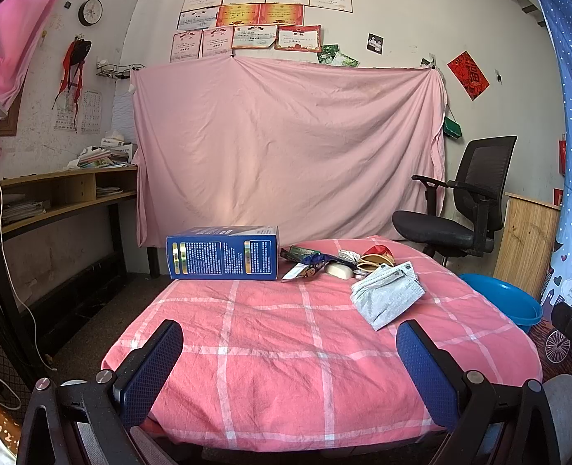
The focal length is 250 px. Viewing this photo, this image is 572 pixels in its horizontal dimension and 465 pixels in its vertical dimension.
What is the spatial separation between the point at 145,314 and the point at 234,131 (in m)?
1.20

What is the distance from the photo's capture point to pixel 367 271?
39.3 centimetres

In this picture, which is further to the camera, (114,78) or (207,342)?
(114,78)

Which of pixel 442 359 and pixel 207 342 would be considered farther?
pixel 207 342

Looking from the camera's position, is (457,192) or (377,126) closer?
(457,192)

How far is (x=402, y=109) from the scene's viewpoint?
4.147 feet

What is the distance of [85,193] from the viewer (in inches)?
32.03

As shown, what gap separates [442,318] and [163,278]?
5.164 ft

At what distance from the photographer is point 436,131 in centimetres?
122.6

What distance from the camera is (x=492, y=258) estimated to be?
1.43m

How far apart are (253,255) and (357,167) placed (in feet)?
3.69

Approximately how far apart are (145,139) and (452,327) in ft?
5.03

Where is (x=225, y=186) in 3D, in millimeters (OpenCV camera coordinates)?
(-331, -251, 1344)

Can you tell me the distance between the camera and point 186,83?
1.19m

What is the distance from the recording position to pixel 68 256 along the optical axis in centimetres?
96.3

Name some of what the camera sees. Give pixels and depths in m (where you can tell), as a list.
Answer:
- pink checked cloth (319, 343): 0.257 m
- blue bucket (504, 302)
- blue carton (223, 253): 0.388 m
- wooden shelf desk (55, 200)

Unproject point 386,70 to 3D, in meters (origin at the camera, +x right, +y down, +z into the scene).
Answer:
(0.596, -0.981, 1.203)

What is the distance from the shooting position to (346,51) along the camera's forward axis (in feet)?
3.96
